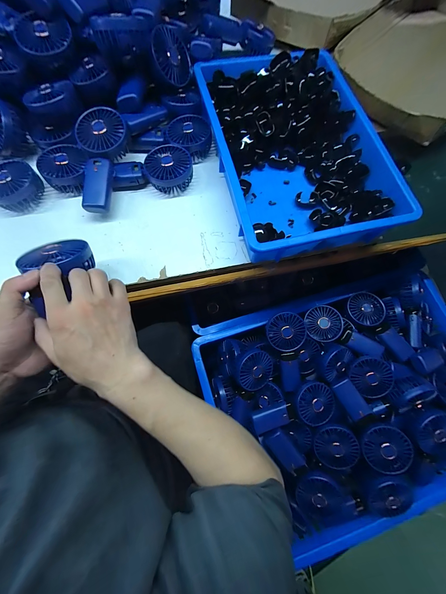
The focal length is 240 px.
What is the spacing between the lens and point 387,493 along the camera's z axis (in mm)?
464

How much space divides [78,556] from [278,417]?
0.41 metres

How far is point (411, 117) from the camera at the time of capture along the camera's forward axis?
50.2cm

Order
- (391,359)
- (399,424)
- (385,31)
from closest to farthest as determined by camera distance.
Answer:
(399,424) → (391,359) → (385,31)

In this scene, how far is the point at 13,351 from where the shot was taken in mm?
265

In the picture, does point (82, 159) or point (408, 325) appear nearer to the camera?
point (82, 159)

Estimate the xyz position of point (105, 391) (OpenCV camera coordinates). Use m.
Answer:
(-0.122, 0.098, 0.250)

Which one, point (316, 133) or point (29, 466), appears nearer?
point (29, 466)

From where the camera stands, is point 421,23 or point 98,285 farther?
point 421,23

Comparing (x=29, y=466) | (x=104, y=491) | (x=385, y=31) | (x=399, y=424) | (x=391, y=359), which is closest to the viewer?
(x=104, y=491)

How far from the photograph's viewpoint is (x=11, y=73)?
41.1 centimetres

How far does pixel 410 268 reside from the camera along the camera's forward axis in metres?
0.65

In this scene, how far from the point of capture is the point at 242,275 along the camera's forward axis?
1.466ft

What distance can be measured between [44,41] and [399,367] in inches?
35.82

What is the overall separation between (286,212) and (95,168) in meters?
0.35

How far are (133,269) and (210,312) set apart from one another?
235 millimetres

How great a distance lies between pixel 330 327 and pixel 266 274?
254 millimetres

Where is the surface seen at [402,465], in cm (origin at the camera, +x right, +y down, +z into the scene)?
(34.2, 32.1, 45.9)

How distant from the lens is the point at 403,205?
1.308 feet

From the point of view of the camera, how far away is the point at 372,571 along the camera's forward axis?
543mm

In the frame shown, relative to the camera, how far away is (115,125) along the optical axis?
42.2cm

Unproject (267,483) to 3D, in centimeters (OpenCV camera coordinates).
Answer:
(4.8, 20.2, 26.2)

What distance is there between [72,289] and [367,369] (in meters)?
0.57
